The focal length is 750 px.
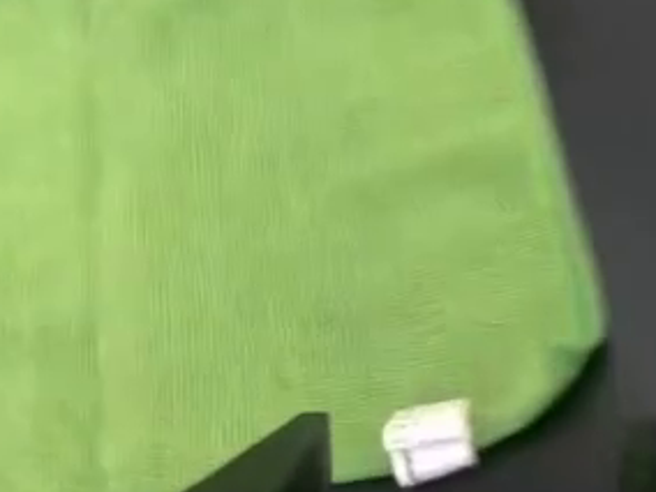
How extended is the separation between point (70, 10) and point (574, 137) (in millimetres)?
215

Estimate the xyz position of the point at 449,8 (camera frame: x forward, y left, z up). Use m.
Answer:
(0.249, -0.040, 0.077)

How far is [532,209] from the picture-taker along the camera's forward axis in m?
0.21

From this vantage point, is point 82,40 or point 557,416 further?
point 82,40

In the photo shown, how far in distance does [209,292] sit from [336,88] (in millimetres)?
79

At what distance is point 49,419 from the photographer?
25.0cm

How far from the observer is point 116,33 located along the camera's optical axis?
1.010 feet

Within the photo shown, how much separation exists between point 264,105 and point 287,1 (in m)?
0.04

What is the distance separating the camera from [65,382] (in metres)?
0.25

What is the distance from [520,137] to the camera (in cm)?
22.0

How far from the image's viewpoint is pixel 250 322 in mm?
234

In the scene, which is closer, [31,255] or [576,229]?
[576,229]

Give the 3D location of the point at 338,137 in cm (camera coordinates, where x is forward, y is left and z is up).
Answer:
(24.7, -0.4, 3.5)

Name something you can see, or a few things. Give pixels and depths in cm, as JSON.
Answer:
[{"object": "small white tag", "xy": [428, 444], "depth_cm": 19.4}]

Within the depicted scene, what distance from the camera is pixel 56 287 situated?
0.887 ft

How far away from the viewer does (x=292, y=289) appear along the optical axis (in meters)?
0.23

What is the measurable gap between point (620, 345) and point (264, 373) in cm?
10.3
